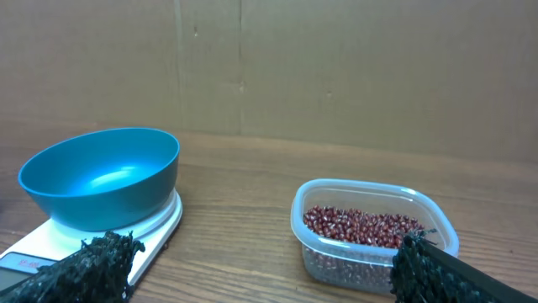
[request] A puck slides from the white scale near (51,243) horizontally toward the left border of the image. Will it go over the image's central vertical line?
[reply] no
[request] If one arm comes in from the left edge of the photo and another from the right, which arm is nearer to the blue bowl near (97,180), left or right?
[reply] left
